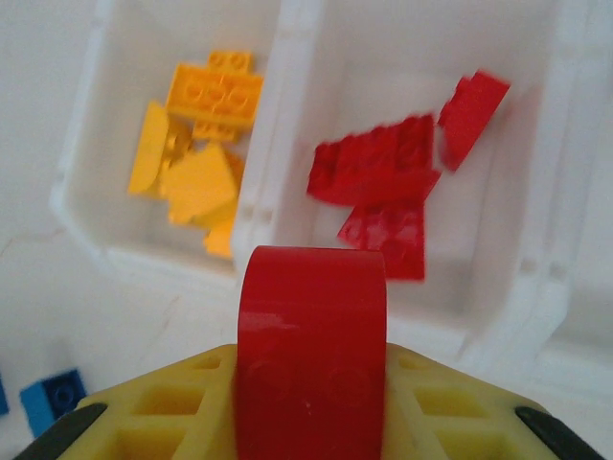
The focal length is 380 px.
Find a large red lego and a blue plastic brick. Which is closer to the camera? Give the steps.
Large red lego: at (311, 363), depth ≈ 7.7 cm
Blue plastic brick: at (50, 398), depth ≈ 25.2 cm
Compare the depths: 7.7 < 25.2
Closer to the camera: large red lego
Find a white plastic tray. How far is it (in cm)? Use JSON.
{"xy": [348, 66], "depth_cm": 24.4}
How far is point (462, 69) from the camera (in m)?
0.221
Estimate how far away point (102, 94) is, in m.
0.212
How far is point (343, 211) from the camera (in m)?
0.241
